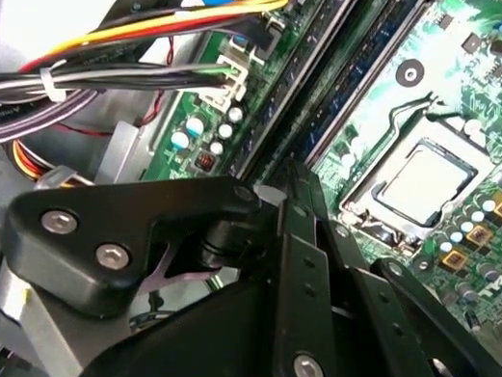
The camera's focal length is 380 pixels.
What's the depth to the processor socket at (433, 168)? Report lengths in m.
0.179
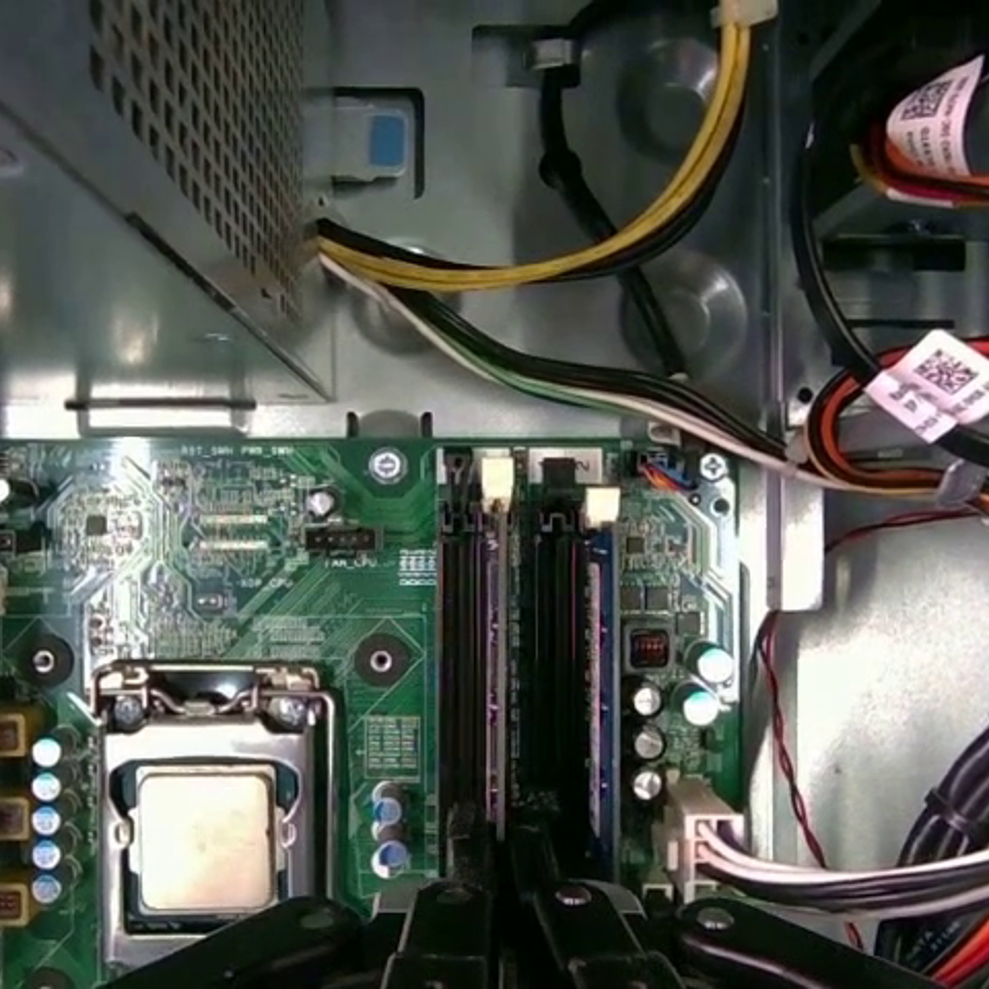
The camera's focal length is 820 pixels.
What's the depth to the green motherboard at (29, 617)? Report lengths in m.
0.182
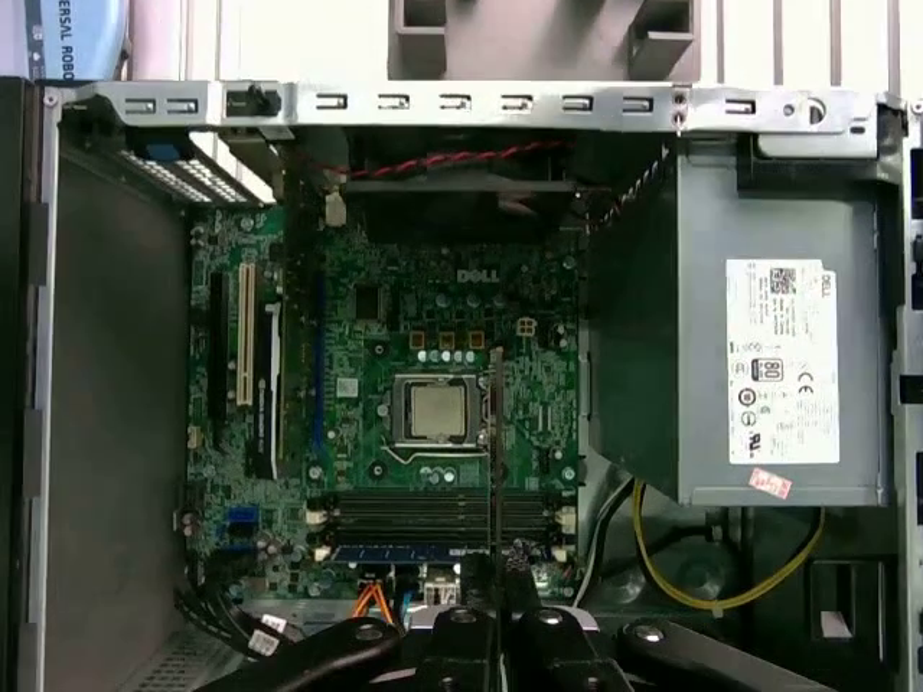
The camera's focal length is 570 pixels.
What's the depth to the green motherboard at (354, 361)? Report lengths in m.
0.359
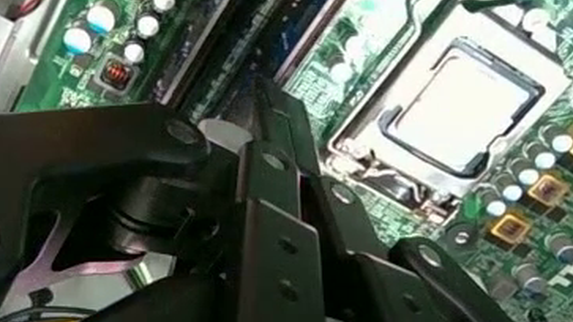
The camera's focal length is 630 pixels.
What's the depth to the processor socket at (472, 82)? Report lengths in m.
0.187
